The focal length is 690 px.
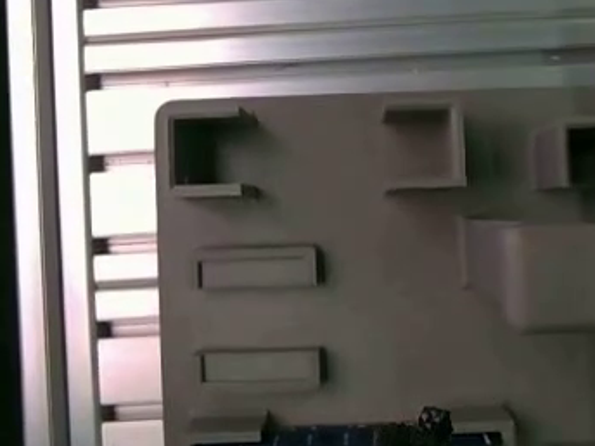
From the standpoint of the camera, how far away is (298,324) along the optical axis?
0.323 m

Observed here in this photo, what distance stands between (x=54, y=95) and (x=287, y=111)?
4.53 inches

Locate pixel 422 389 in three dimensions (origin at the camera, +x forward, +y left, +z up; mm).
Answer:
(319, -59, -77)

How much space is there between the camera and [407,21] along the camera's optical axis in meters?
0.322

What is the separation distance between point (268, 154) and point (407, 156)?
2.54 inches

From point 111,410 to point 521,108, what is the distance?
24.2cm

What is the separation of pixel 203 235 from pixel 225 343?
5.1cm

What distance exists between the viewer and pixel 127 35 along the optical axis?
33.6 cm

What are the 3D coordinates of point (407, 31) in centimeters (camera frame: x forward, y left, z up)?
(32.2, -5.3, 9.2)

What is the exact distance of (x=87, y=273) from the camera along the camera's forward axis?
0.339m

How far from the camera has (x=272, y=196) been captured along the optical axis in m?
0.323

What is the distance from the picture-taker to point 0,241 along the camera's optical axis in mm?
1171

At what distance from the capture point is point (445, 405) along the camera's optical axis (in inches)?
12.57

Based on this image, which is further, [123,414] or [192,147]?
[123,414]

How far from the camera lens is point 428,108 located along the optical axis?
0.279m

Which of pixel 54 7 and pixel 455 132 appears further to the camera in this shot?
pixel 54 7

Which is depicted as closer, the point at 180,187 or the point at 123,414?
the point at 180,187
